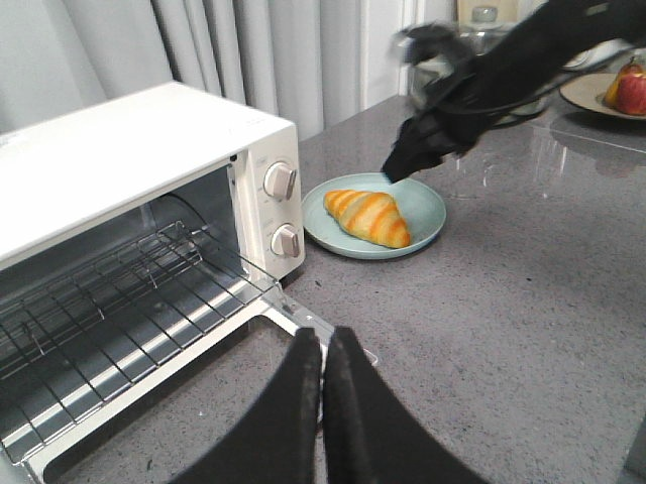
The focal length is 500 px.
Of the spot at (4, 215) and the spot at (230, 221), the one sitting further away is the spot at (230, 221).
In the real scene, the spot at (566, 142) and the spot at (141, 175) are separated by 0.74 m, point to point.
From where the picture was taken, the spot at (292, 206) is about 0.52 m away.
